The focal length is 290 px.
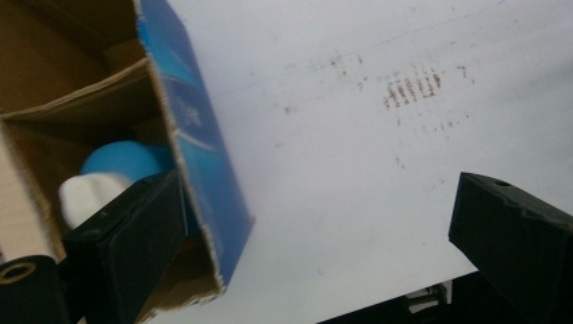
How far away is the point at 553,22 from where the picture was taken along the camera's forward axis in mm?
346

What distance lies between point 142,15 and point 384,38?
10.43 inches

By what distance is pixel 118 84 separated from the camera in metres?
0.19

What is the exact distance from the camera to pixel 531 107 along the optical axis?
35.1cm

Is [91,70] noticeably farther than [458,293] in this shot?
No

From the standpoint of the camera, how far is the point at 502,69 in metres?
0.35

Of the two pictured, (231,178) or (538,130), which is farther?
(538,130)

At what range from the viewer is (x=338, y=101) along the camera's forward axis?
34.4 centimetres

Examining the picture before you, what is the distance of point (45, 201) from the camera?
18.4 centimetres

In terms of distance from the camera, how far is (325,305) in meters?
0.36

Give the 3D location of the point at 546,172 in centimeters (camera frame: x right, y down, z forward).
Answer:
(31.8, 1.2, 35.6)

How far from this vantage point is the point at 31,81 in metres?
0.21

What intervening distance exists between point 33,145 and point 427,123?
1.218 ft

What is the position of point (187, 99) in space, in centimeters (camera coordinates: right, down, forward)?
(-7.8, -5.0, 22.9)

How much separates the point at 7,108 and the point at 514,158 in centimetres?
48.4

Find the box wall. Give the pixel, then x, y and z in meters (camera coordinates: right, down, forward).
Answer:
[203,147], at (-0.067, -0.012, 0.235)

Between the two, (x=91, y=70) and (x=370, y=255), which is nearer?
(x=91, y=70)

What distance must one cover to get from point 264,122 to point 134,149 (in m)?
0.18
